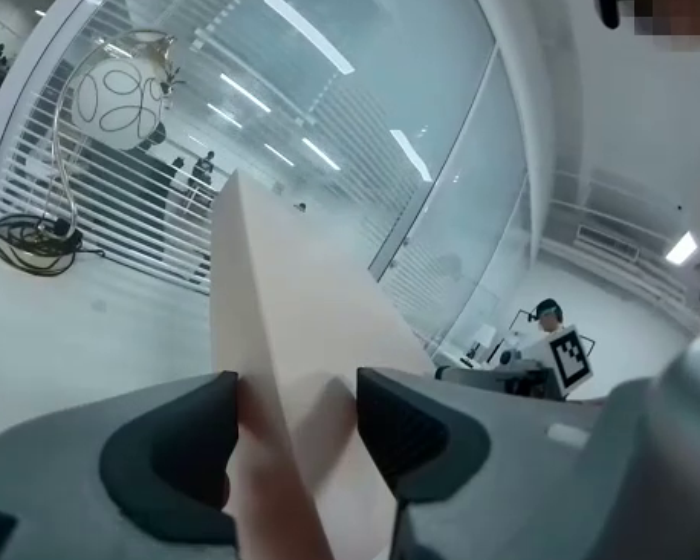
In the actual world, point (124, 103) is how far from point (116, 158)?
Best guess: 21 centimetres.

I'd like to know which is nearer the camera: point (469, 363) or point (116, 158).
The closer one is point (116, 158).

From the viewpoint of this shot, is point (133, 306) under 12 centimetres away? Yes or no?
No.

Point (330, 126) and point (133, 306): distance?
Straight line: 61 centimetres.

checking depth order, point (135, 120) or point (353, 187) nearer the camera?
Should be point (135, 120).

